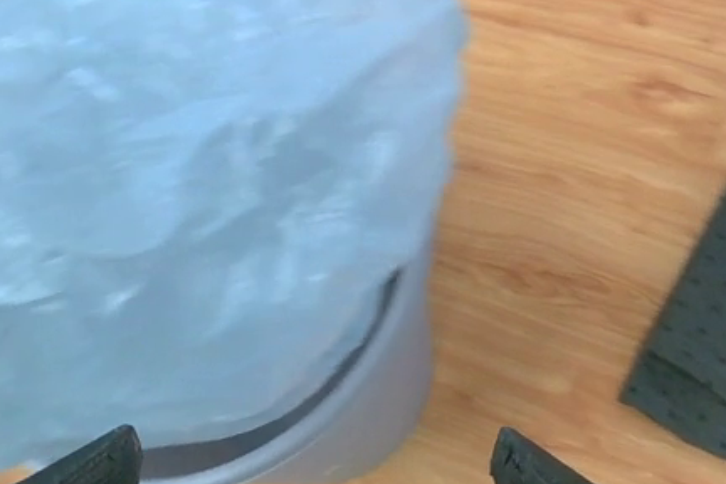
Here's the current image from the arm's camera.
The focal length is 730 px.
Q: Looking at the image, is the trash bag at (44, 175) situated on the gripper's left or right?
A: Left
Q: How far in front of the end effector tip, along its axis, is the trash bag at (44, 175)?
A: Approximately 2.9 inches
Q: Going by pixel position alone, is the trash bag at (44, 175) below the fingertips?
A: No
